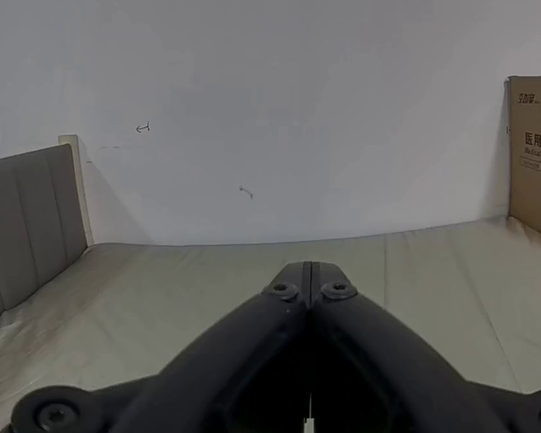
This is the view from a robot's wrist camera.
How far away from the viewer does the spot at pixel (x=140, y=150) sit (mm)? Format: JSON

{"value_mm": 1185}

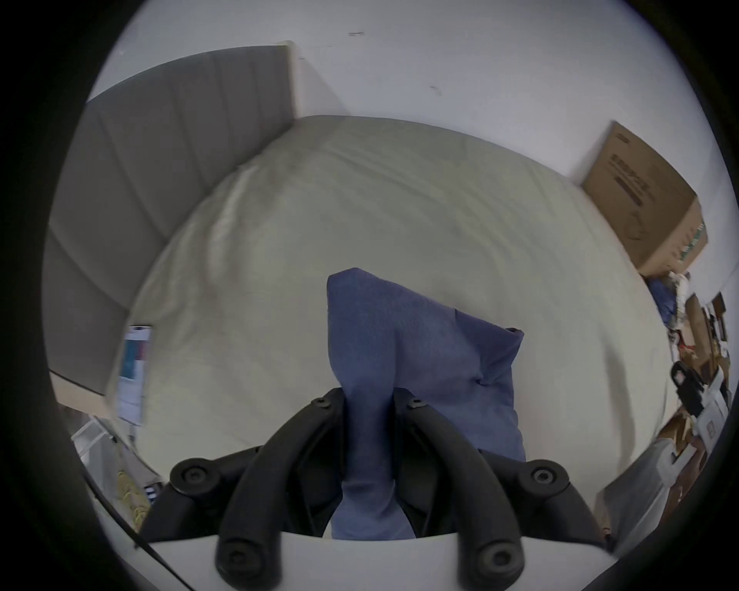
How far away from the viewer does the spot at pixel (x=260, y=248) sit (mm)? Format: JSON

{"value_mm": 300}

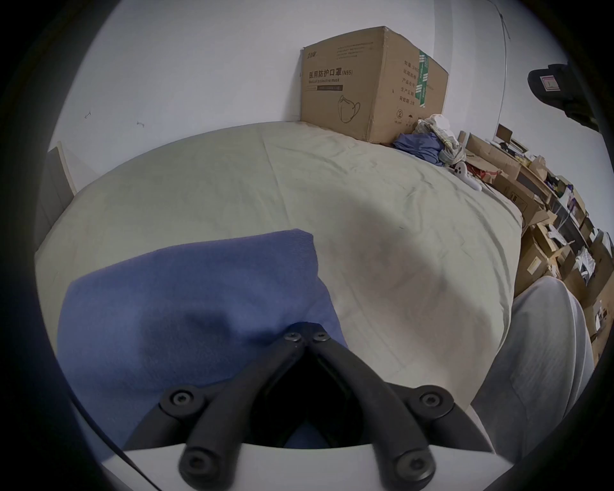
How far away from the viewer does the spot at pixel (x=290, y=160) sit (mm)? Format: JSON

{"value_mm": 358}

